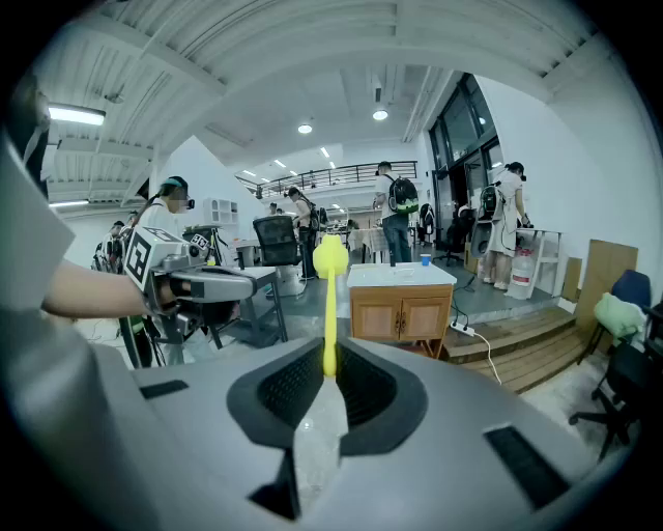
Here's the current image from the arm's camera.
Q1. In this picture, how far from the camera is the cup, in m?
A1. Around 1.03 m

